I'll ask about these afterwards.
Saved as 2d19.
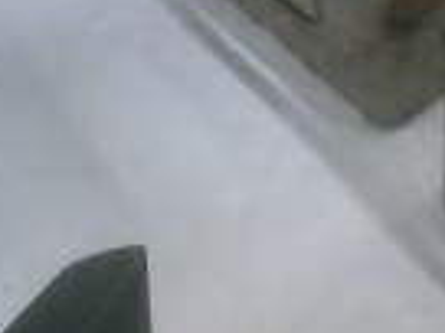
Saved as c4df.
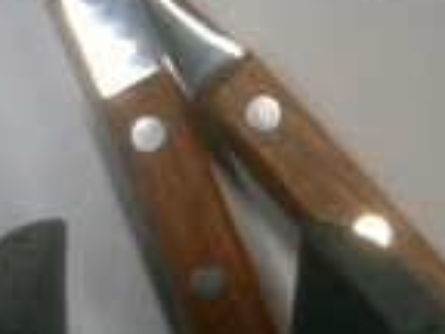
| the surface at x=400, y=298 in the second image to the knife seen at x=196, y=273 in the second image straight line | 0.04 m |
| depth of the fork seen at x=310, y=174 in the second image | 0.12 m |
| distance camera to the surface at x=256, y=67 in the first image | 0.30 m |
